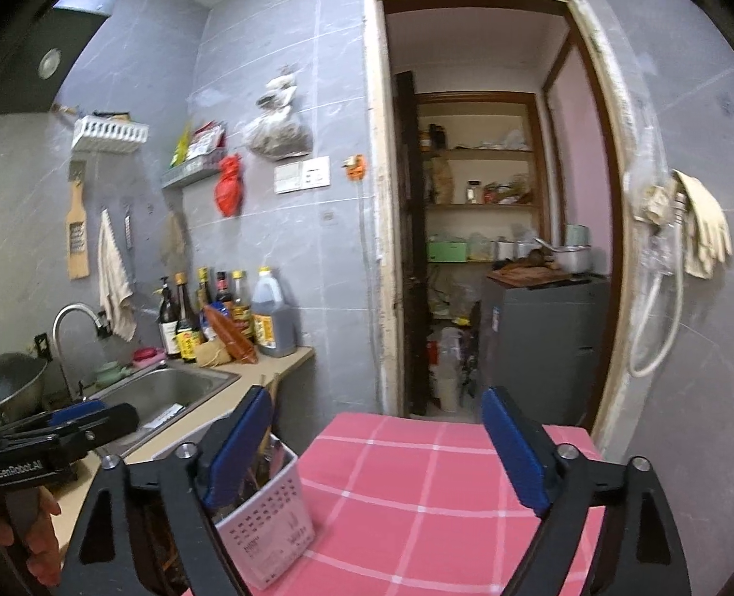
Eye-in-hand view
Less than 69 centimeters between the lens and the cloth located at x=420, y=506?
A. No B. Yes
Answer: B
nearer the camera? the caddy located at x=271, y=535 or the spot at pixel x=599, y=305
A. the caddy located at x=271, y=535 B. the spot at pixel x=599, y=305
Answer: A
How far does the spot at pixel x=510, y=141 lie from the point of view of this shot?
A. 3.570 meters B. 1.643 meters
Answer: B
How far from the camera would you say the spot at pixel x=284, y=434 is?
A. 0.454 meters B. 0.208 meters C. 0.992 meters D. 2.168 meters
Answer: C
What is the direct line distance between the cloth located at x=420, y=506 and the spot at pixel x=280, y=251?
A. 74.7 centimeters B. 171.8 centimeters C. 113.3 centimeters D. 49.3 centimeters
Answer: A
